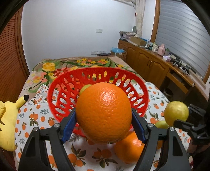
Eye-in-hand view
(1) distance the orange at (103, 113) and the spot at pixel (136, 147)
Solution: 103 mm
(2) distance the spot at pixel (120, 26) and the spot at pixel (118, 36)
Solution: 312 mm
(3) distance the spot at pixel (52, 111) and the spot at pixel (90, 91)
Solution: 97 mm
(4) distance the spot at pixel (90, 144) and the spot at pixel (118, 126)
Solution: 153 mm
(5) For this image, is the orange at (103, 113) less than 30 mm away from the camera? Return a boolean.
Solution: False
